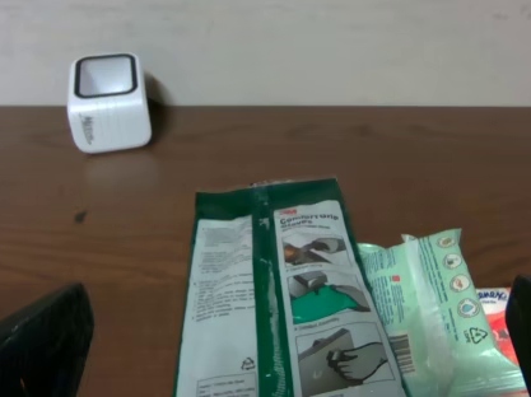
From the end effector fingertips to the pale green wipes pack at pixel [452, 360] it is 17.5 cm.
